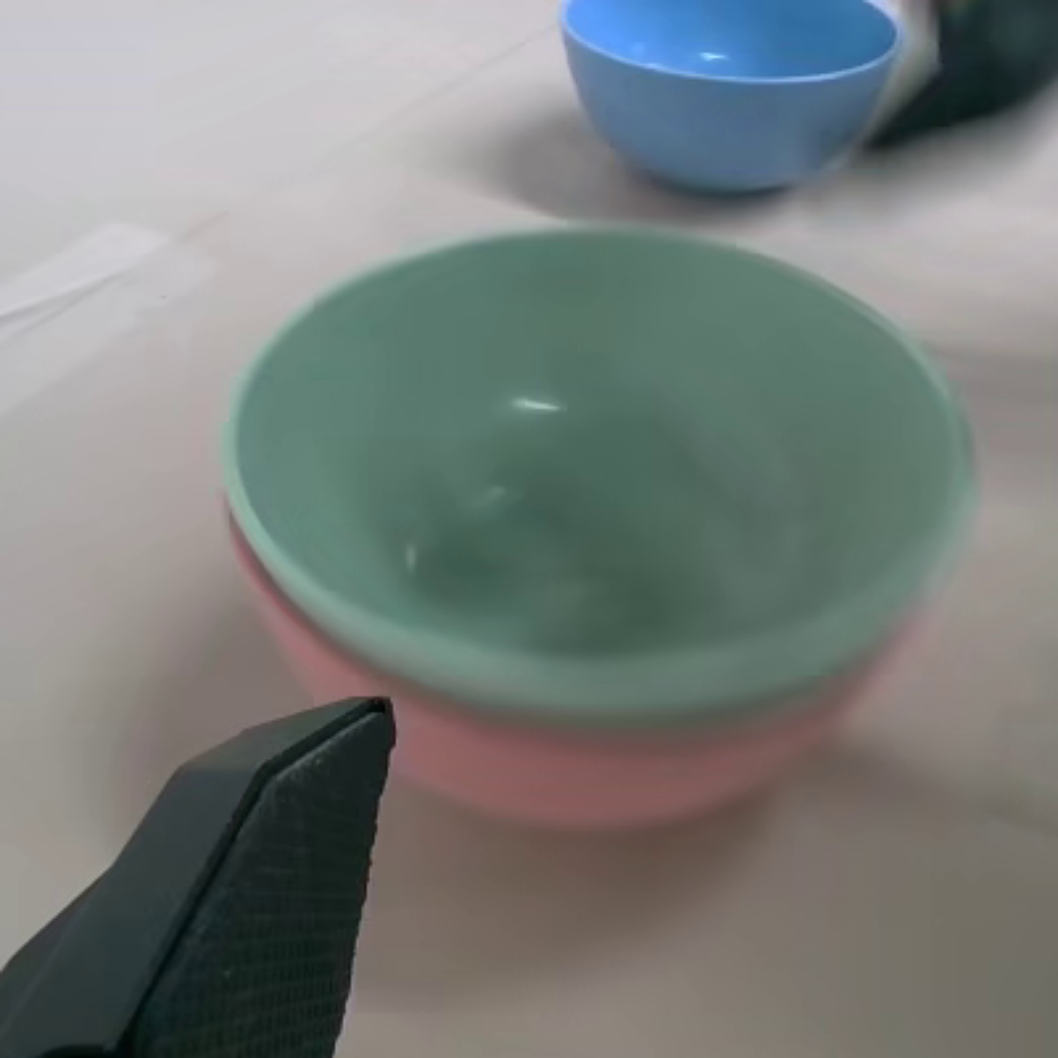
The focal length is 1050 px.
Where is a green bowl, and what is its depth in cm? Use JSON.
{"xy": [618, 476], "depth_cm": 25.2}
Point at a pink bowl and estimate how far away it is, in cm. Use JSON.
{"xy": [513, 766], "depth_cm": 16.7}
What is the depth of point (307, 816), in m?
0.079
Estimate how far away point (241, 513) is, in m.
0.174
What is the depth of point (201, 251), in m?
0.371
